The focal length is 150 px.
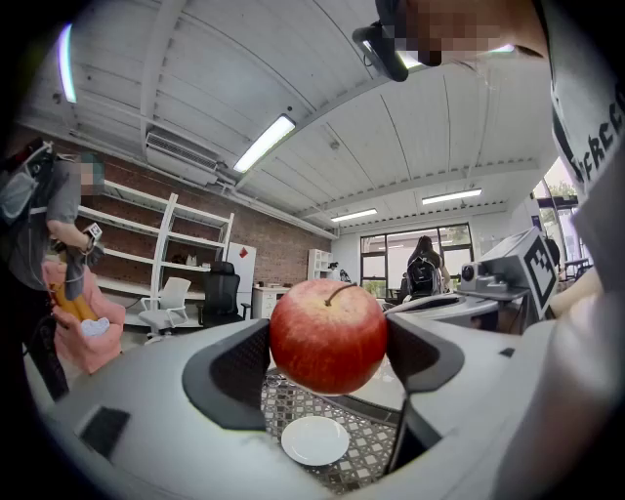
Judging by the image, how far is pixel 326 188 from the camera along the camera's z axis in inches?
105.63

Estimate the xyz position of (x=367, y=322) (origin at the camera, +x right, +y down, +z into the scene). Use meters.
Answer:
(0.030, 0.049, 0.087)

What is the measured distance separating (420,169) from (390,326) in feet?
8.74

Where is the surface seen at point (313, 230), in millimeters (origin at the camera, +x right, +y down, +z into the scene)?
(-189, -426, 3899)

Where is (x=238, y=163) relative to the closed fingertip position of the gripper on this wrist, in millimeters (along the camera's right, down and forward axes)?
(-1039, -1099, 1453)

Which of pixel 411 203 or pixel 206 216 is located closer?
pixel 206 216

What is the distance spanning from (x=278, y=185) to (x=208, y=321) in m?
2.37

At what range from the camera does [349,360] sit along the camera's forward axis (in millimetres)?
73

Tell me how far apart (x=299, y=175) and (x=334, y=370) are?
258.5 centimetres

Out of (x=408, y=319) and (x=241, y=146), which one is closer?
(x=408, y=319)

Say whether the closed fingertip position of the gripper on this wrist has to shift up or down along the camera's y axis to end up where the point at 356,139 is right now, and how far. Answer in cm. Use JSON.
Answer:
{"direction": "up", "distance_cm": 137.9}

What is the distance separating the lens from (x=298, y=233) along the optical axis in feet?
12.04

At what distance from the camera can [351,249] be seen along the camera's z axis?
14.117 feet

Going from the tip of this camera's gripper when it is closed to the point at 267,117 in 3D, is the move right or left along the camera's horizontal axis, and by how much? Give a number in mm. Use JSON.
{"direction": "left", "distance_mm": 598}

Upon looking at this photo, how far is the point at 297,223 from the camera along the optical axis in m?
3.42

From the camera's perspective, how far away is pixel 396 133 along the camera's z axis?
1.37 m

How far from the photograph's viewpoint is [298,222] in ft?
11.16

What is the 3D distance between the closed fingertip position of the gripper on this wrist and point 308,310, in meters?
0.03

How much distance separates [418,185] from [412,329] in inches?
110.61

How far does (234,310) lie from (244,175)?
199.1 centimetres

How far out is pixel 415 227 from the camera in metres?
3.59

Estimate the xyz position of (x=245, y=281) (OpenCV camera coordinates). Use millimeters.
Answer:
(-1150, 533, 2071)

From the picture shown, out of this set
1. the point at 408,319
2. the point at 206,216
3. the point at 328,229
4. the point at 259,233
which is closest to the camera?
the point at 408,319

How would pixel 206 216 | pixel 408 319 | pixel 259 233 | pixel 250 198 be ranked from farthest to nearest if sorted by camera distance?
pixel 259 233, pixel 250 198, pixel 206 216, pixel 408 319

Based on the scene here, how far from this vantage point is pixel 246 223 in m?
2.64

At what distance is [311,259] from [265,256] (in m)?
1.28

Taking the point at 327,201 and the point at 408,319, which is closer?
the point at 408,319
